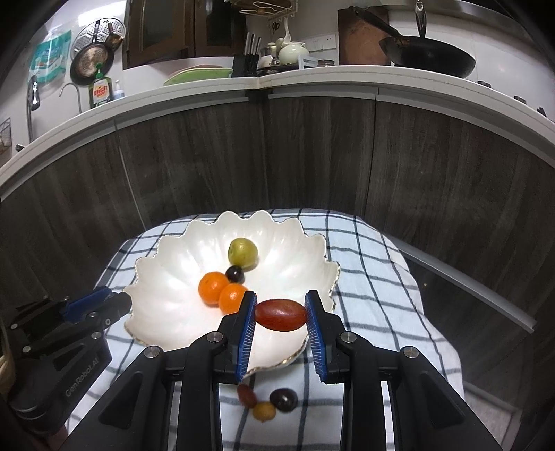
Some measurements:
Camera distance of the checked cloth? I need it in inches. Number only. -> 11.1
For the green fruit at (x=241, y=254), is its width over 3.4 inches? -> Nope.
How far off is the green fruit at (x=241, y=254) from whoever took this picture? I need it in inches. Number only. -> 12.5
